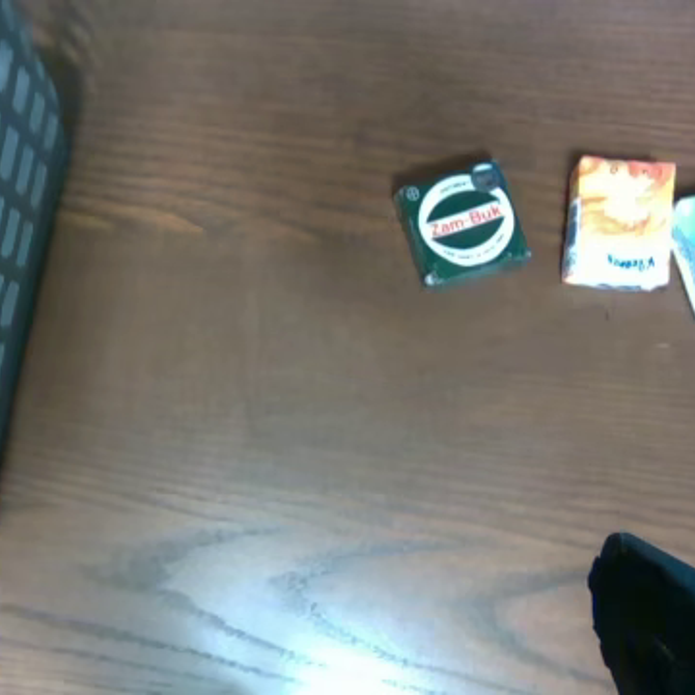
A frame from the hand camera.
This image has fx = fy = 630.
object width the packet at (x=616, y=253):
58 mm
